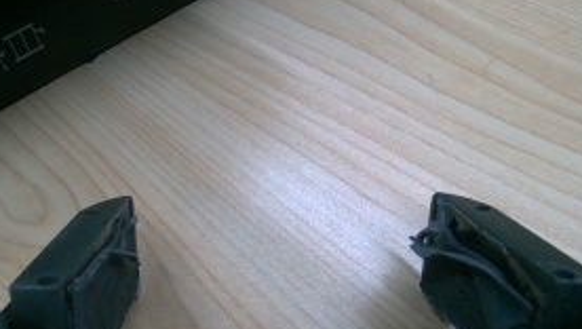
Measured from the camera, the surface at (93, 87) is 13.2 centimeters away.
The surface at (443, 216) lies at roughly 8.9 centimeters from the camera.
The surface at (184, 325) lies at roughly 9.7 centimeters from the camera.
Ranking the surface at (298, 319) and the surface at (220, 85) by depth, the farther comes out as the surface at (220, 85).
